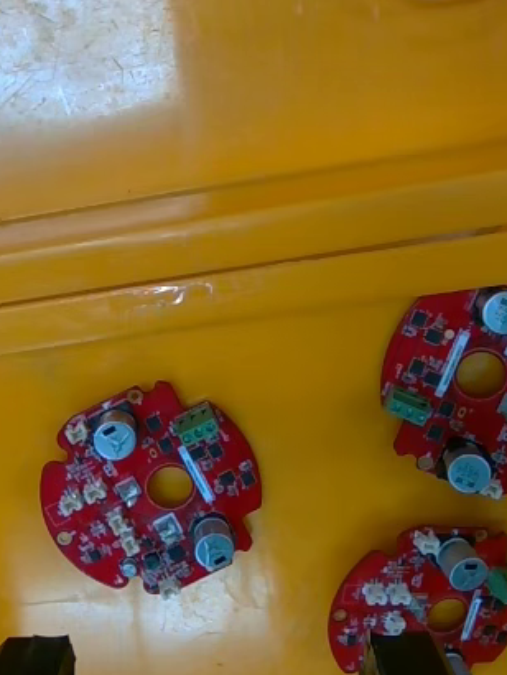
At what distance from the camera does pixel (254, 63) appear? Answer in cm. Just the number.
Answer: 23.0
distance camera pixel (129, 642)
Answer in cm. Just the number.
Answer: 30.0
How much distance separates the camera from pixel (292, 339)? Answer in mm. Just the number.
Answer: 259
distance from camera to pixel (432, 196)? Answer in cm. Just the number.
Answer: 18.0
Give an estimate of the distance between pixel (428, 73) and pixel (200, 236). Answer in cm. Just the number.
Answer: 11.1
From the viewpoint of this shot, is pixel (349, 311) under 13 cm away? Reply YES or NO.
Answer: NO
